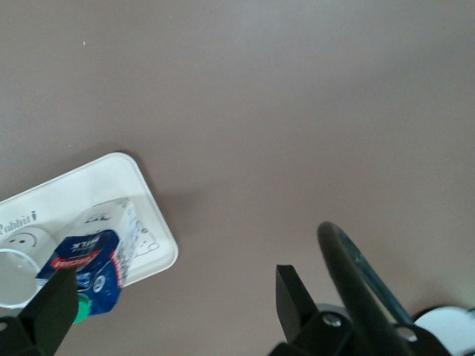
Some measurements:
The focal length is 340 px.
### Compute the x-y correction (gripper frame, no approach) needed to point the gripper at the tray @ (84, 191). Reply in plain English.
The alignment correction needed for the tray @ (84, 191) in the gripper frame is 6.7 inches left and 2.1 inches down.

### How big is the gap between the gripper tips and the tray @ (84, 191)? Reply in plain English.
Measured from the fingertips, the tray @ (84, 191) is 16.5 inches away.

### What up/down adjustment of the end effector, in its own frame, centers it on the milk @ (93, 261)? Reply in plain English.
For the arm to point straight at the milk @ (93, 261), its up/down shift in the gripper frame is 3.5 inches down.

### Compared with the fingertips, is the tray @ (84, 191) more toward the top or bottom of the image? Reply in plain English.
The tray @ (84, 191) is nearer the top of the image than the fingertips.

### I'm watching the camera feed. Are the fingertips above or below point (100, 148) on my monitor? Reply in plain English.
The fingertips appear below point (100, 148) in the picture.

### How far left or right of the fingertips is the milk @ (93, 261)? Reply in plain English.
The lateral shift required before the jaws line up with the milk @ (93, 261) is 4.1 inches left.

